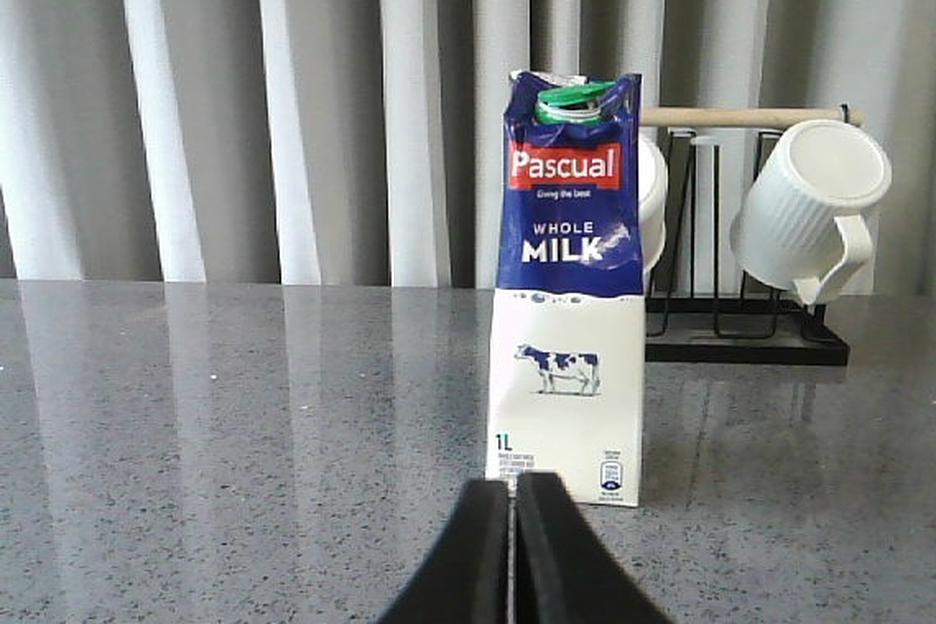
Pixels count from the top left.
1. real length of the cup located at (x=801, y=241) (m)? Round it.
0.12 metres.
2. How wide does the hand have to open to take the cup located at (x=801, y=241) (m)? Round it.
0.08 metres.
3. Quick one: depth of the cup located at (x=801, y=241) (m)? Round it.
0.54 metres.
